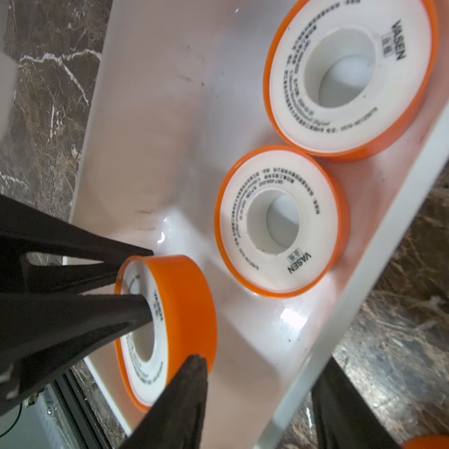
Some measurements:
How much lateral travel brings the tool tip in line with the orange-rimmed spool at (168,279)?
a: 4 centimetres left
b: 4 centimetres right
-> a
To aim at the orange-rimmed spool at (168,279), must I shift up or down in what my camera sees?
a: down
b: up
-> b
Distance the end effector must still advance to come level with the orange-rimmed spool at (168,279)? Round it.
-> 3 centimetres
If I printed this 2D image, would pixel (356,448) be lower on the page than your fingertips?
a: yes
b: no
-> a
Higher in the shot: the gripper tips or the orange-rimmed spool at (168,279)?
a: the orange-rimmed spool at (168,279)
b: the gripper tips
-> a
